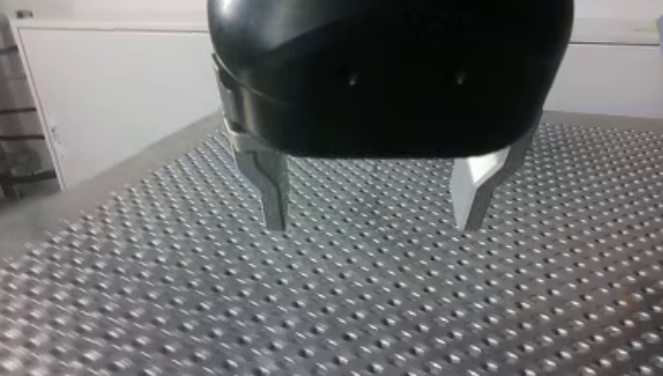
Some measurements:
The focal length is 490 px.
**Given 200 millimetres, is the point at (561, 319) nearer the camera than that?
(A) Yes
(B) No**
B

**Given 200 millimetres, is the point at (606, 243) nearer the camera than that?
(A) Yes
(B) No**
B

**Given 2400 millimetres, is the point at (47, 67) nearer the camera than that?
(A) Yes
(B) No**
A

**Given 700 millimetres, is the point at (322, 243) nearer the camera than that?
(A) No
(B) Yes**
B

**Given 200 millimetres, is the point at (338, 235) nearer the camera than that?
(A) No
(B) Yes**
A

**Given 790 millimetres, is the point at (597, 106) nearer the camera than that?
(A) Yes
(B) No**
B

